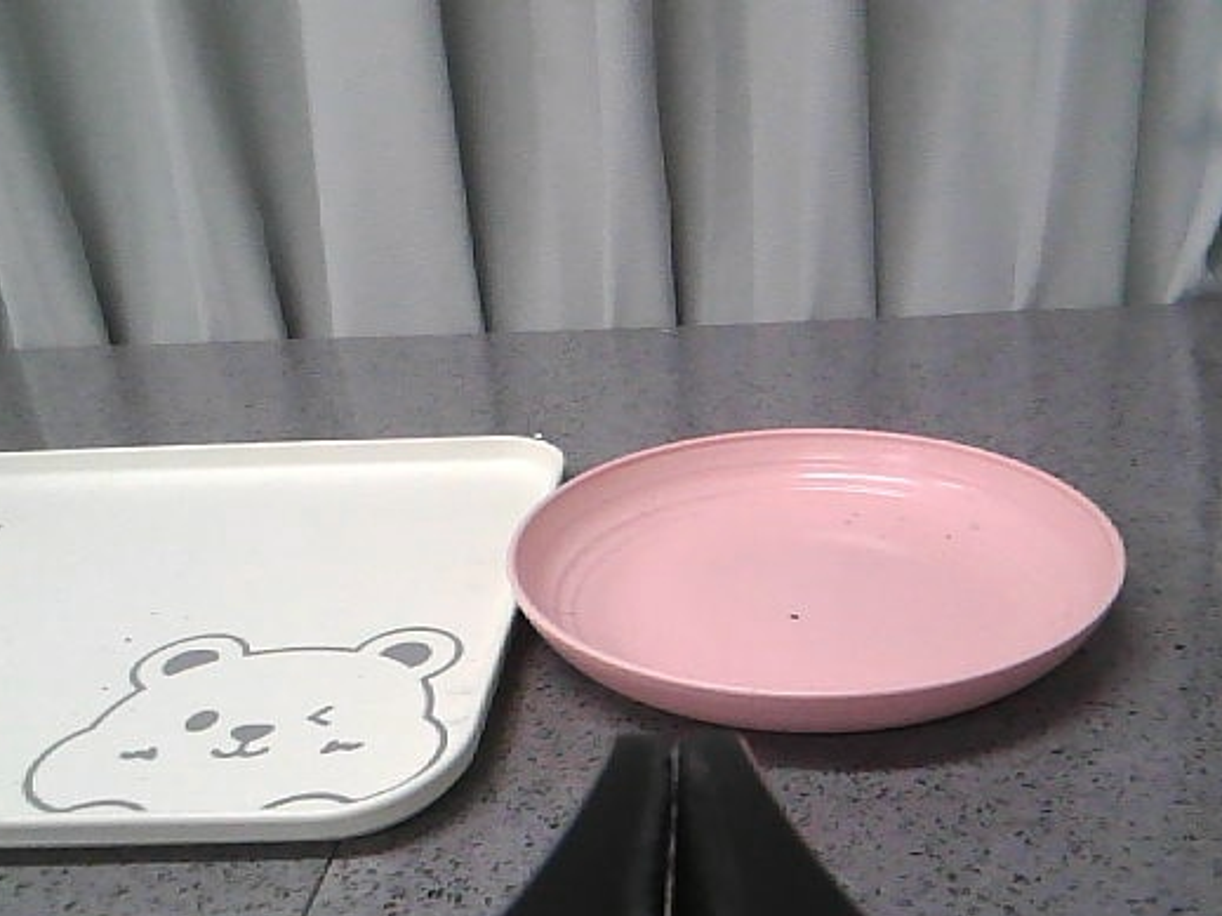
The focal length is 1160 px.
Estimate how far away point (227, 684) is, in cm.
36.2
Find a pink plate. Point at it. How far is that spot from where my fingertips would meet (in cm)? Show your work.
Where the fingertips would meet: pixel (674, 821), depth ~ 12.0 cm
Pink plate: pixel (820, 566), depth ~ 41.0 cm
Forward = object depth - fingertip depth = 41.0 - 12.0 = 29.0 cm
Right of the fingertips ~ 5.2 cm
Down from the fingertips ~ -1.8 cm
Straight-line distance = sqrt(forward**2 + right**2 + down**2) = sqrt(29.0**2 + 5.2**2 + (-1.8)**2) = 29.5 cm
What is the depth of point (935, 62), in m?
0.707
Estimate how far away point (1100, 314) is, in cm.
73.2
